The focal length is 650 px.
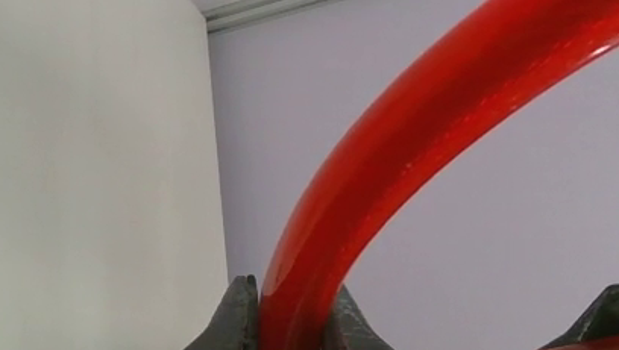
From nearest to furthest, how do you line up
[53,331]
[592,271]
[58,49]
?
[53,331], [58,49], [592,271]

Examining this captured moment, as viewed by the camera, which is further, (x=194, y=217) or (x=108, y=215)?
(x=194, y=217)

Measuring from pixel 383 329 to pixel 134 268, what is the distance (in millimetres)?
359

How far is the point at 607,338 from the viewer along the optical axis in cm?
19.1

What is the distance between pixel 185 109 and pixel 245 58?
0.662ft

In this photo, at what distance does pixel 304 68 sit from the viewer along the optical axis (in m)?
0.994

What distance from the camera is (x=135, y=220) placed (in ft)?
2.192

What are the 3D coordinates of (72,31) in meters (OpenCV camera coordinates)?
(-0.227, -0.136, 0.628)

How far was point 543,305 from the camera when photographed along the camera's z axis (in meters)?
0.805

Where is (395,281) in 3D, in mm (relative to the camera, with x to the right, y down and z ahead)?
(114, 142, 864)

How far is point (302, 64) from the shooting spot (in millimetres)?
996

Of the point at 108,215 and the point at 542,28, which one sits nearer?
the point at 542,28

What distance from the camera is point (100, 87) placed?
660 mm

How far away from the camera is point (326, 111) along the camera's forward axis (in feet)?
3.161

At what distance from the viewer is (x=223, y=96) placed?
1017mm

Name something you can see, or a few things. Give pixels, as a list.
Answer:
- cable (448, 94)

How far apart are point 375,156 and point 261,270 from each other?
848 millimetres

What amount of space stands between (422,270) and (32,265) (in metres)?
0.517
